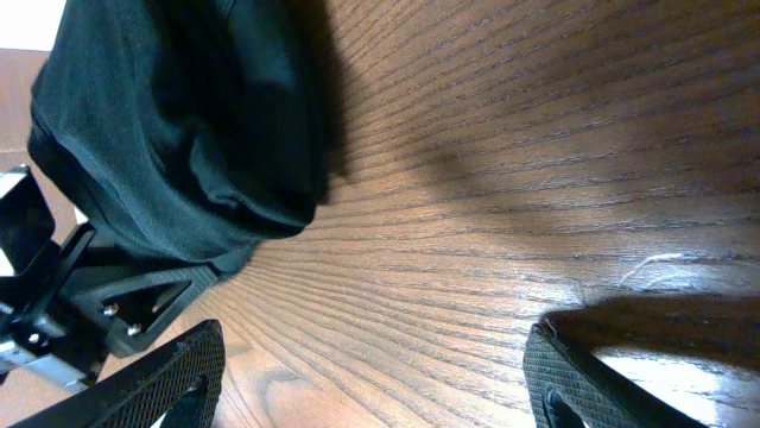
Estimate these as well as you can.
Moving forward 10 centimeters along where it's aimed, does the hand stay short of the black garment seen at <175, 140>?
no

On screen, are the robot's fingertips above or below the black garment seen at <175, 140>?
The robot's fingertips appear below the black garment seen at <175, 140> in the shot.

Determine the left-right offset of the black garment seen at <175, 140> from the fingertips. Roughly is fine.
Close to 7 centimeters to the left.

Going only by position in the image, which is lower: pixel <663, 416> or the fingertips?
Pixel <663, 416> is lower in the image.

